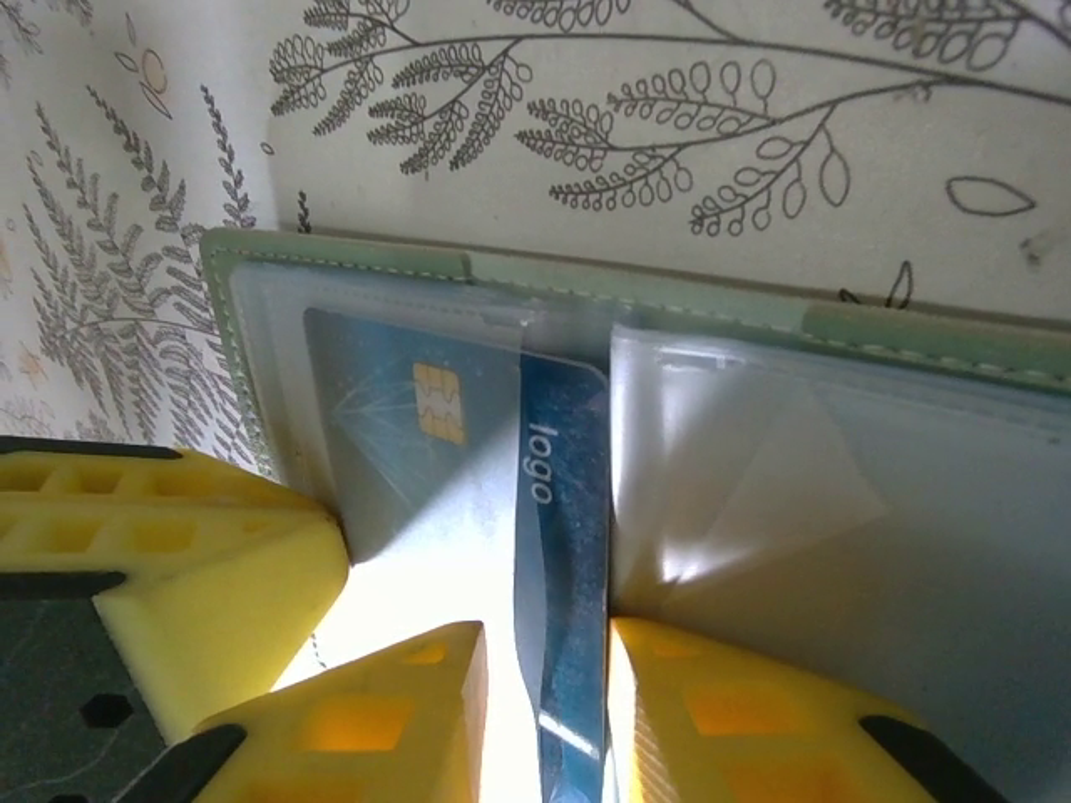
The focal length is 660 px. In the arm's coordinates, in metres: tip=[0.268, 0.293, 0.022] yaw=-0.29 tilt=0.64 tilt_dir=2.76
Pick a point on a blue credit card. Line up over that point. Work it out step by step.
Blue credit card: at (563, 477)
Going straight down, the gripper lands at: (588, 609)
Offset right in the picture ≈ -0.005 m
Offset up in the picture ≈ 0.021 m
Picture right, in the arm's axes = (cos(yaw), sin(yaw)) = (cos(-0.29), sin(-0.29)) = (0.958, -0.286)
Picture up, in the arm's axes = (-sin(yaw), cos(yaw)) = (0.286, 0.958)
Move = offset right · picture right + offset up · picture up = -0.005 · (0.958, -0.286) + 0.021 · (0.286, 0.958) = (0.001, 0.022) m
Goal = tip + move = (0.268, 0.293) + (0.001, 0.022) = (0.269, 0.315) m
Length of the move = √(0.001² + 0.022²) = 0.022 m
Lined up already (within 0.02 m)? 0.022 ≥ 0.02, so no
